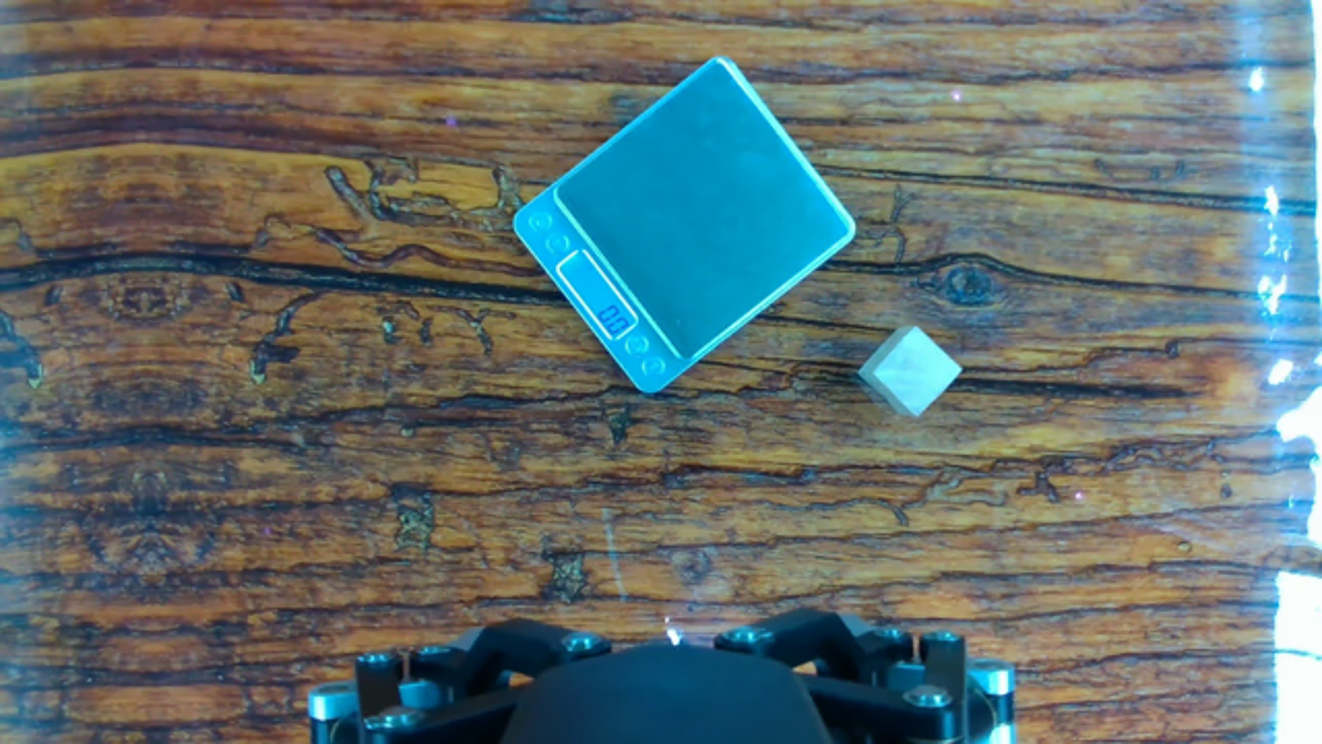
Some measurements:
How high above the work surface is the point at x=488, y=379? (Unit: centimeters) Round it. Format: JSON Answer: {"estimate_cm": 0}
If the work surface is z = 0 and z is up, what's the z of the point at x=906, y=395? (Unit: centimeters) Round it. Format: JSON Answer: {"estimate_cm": 3}
